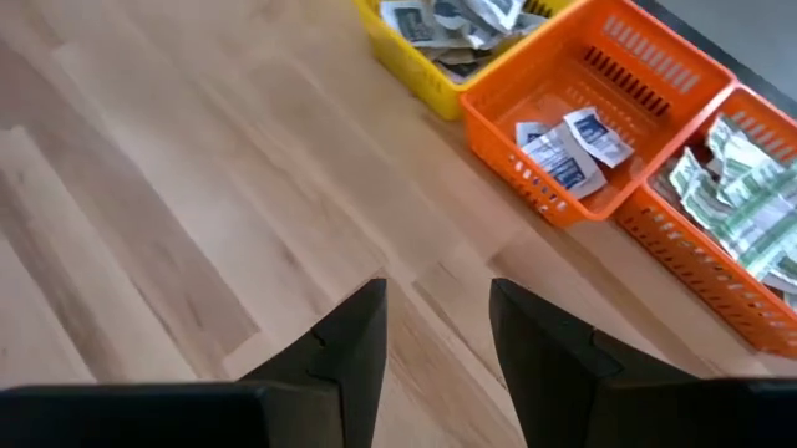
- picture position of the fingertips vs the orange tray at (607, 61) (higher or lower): lower
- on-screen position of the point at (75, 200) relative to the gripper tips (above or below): above
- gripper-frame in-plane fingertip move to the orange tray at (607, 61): 14.7 centimeters right, 6.5 centimeters up
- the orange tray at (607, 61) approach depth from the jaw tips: 23.9 centimeters
